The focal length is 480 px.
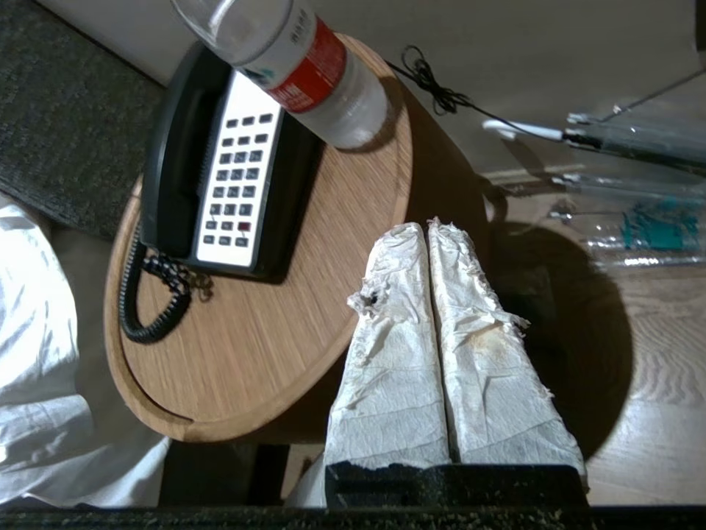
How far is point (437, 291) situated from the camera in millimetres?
95

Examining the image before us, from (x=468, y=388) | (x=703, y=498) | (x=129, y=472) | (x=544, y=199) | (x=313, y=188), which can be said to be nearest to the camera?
(x=468, y=388)

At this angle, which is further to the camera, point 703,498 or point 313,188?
point 703,498

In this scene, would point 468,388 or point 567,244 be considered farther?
point 567,244

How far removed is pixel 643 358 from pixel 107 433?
33.13 inches

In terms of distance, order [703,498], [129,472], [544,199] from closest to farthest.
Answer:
[703,498] → [129,472] → [544,199]

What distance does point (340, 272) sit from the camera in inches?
14.25

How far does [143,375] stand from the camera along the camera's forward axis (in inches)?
18.70

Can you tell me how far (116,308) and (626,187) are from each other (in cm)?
68.5

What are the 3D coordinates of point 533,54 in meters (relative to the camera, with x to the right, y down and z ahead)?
(0.224, -0.261, 0.571)

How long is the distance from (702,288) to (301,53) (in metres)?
0.717

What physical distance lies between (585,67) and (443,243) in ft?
1.953

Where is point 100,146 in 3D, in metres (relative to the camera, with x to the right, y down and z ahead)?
(-0.366, -0.171, 0.707)

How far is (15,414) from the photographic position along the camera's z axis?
2.120 feet

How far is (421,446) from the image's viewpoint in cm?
7.0

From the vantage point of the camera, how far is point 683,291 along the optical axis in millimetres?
711

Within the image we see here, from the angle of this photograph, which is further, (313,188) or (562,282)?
(562,282)

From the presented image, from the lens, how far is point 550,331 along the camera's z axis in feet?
2.690

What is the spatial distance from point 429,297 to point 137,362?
0.466 m

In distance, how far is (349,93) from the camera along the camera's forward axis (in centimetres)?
34.7

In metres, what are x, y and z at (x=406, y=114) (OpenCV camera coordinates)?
(0.041, -0.116, 0.364)

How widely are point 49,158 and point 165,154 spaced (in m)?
0.345

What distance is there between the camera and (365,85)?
1.174 feet
